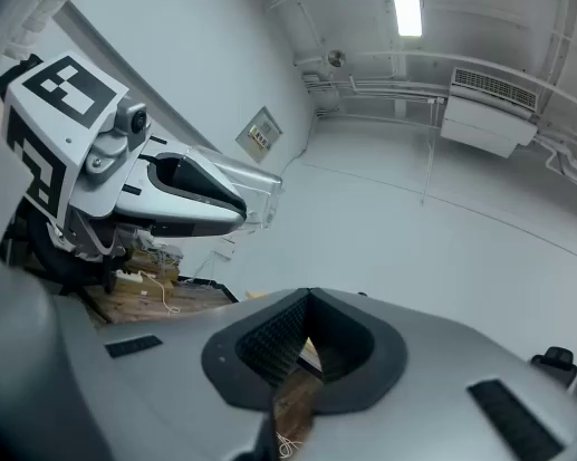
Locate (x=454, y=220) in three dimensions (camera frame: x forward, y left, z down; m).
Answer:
(1.113, -1.494, -0.045)

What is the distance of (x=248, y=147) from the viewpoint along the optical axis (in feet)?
5.571

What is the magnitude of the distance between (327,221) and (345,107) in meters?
1.656

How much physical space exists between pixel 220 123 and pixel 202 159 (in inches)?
64.57

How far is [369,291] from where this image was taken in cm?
135.6

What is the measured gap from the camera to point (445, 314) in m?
0.975

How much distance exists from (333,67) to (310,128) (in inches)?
35.55

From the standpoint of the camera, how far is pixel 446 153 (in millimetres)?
1248

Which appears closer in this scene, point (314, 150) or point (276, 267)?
point (276, 267)

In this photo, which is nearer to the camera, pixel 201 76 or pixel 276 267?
pixel 201 76

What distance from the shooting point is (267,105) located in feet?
5.203

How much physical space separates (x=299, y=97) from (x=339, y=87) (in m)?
0.542

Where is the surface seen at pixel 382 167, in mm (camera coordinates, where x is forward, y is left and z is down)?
(1609, -1036, -679)

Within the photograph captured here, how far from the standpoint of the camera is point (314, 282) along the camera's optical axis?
1.631 meters

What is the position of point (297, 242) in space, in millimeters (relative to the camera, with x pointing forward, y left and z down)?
(1857, -97, 136)

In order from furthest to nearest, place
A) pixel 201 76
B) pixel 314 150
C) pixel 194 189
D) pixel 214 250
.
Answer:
pixel 314 150 → pixel 214 250 → pixel 201 76 → pixel 194 189

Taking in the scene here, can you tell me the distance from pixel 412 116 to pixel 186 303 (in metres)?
3.257

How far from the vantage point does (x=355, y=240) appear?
1.555 metres

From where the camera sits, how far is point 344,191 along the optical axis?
1.761m

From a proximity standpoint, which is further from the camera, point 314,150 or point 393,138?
point 314,150

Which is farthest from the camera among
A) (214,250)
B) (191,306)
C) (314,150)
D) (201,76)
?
(314,150)

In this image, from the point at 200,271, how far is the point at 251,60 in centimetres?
237.0

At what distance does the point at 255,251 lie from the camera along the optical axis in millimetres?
2105
